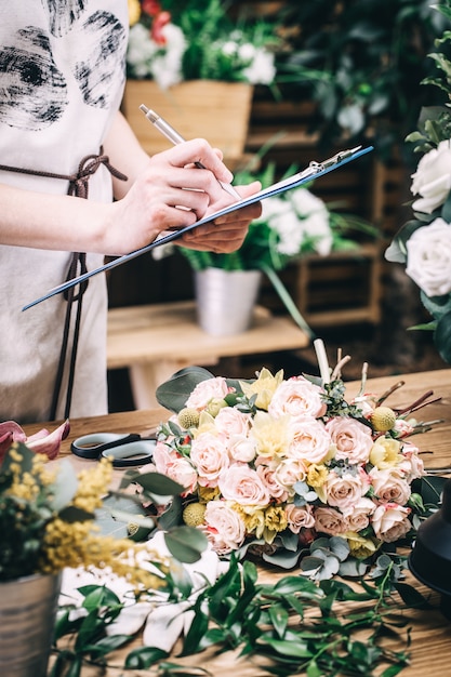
Q: Tell me how long the blue clipboard near (233, 208) is, end to end. Use a full sentence.
A: Measured along its longest side, the blue clipboard near (233, 208) is about 328 mm.
Q: is the bouquet near (291, 467) thinner than 500 mm across
Answer yes or no.
A: Yes
Q: Identify whichever of the metal bucket near (226, 300) and the blue clipboard near (233, 208) lies farther from the camera. Use a full sentence.
A: Between the blue clipboard near (233, 208) and the metal bucket near (226, 300), the one that lies farther from the camera is the metal bucket.
Q: Width of the pen near (177, 141) please. Use a full sentence.
A: To fit around the pen near (177, 141), the fingers should spread 10 mm.
Q: How far does the camera sit from the clipboard clip near (332, 160)? Use a full sentence.
A: The clipboard clip near (332, 160) has a depth from the camera of 1139 mm.
Q: From this photo, how wide is the metal bucket near (226, 300)? Use a full sentence.
A: The breadth of the metal bucket near (226, 300) is about 116 mm.
